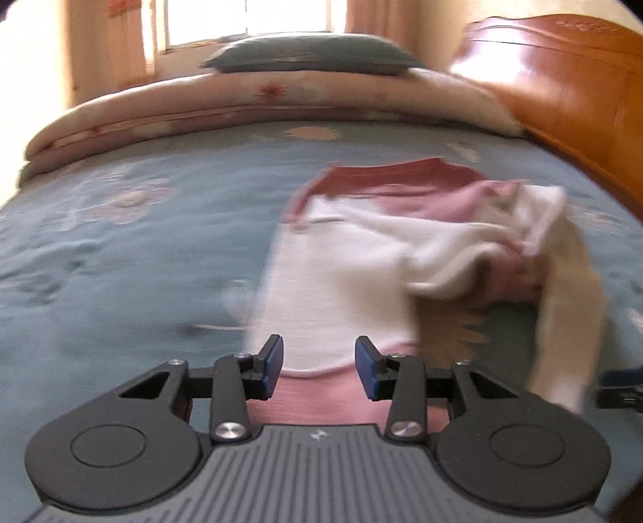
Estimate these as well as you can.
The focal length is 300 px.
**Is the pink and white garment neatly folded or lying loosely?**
It is lying loosely on the bed, with a sleeve bunched across it.

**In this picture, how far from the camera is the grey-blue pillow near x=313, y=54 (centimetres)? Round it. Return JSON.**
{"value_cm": 76}

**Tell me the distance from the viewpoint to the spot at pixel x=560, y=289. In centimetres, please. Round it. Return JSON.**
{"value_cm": 22}

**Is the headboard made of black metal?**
No, it's brown and looks wooden.

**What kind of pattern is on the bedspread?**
A floral pattern.

